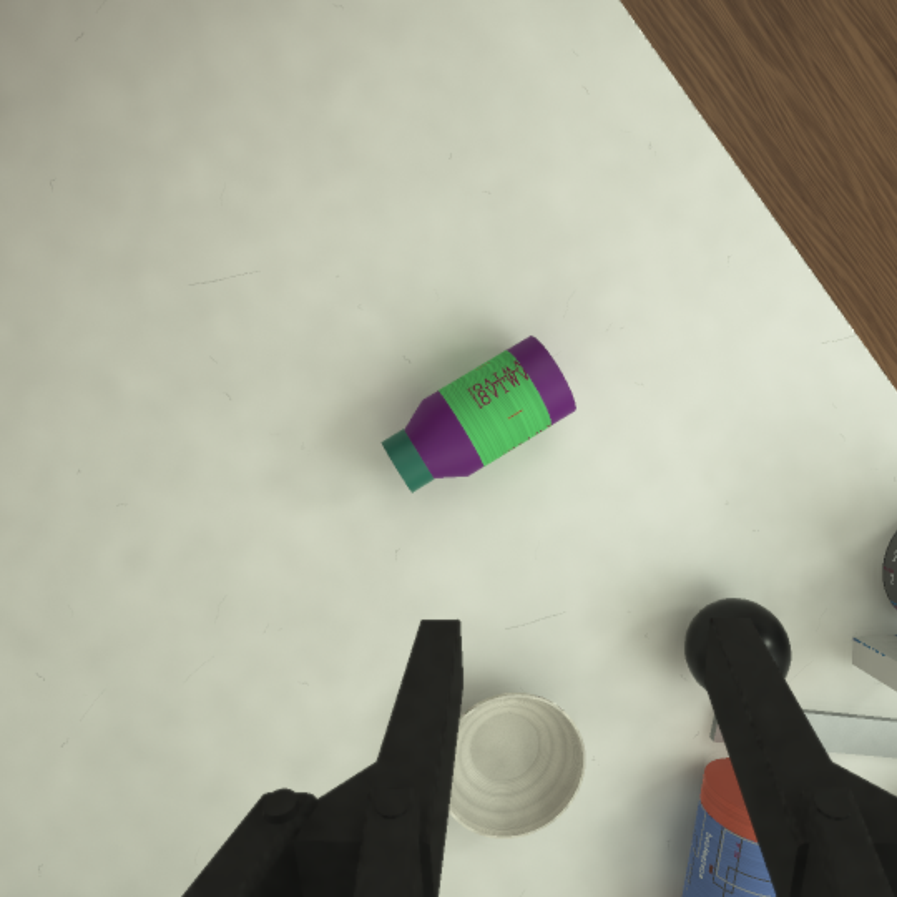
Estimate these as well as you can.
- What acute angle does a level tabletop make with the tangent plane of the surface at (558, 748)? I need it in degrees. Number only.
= 38
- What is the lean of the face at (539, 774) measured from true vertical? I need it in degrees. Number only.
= 58
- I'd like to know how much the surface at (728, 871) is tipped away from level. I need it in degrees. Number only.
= 52
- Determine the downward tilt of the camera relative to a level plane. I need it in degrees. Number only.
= 81
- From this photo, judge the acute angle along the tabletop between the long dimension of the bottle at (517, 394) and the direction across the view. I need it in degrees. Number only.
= 31
